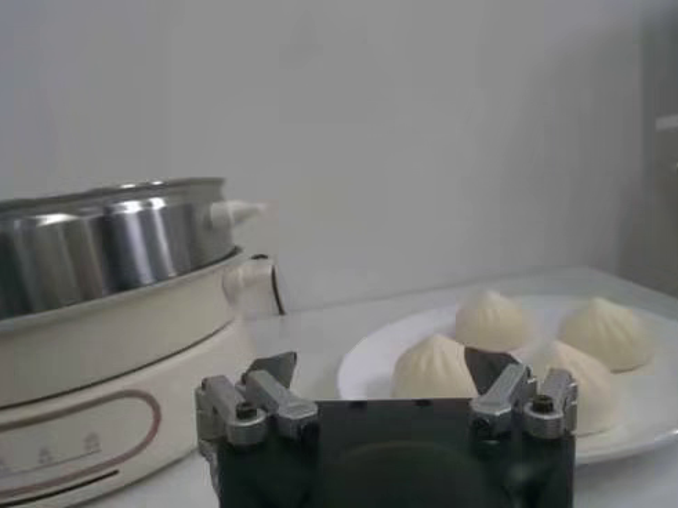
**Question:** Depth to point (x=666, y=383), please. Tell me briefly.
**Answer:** Point (x=666, y=383) sits about 332 millimeters away.

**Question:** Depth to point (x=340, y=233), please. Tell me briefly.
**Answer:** Point (x=340, y=233) sits about 751 millimeters away.

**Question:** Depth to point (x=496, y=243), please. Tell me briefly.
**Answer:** Point (x=496, y=243) sits about 767 millimeters away.

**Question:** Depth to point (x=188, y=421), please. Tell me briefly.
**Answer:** Point (x=188, y=421) sits about 365 millimeters away.

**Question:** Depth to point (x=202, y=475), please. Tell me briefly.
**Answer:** Point (x=202, y=475) sits about 345 millimeters away.

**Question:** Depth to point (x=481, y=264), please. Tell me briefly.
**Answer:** Point (x=481, y=264) sits about 771 millimeters away.

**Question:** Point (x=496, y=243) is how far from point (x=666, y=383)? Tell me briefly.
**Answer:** approx 451 millimeters

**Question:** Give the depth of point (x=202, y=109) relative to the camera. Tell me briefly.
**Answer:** Close to 712 millimeters.

